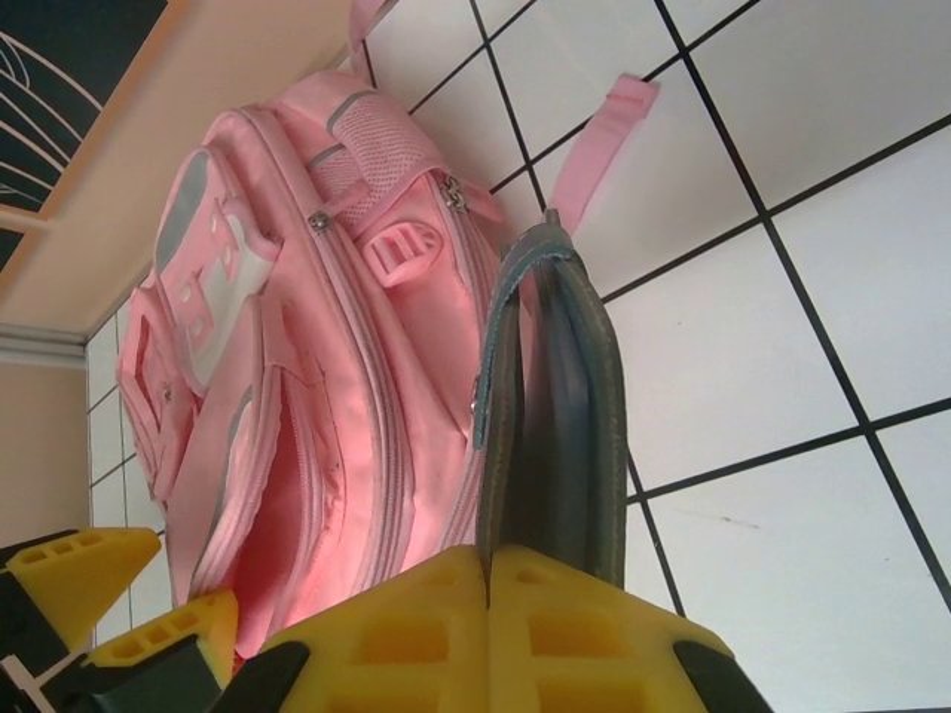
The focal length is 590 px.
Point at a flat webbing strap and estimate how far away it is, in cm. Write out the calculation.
Position in the image: (608, 141)
Edges: (559, 211), (640, 80)
Size in pixels = √((640 - 559)² + (211 - 80)²) = 154 px
Physical size ≈ 7.9 cm
Distance = focal length × physical size / size in pixels = 590 × 7.9 / 154 = 30.3 cm
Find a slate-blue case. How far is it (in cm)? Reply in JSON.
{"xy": [553, 403], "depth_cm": 10.5}
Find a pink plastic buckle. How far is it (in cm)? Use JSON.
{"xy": [403, 245], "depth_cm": 30.7}
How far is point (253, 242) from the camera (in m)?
0.33
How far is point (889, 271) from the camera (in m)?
0.23
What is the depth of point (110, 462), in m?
0.70
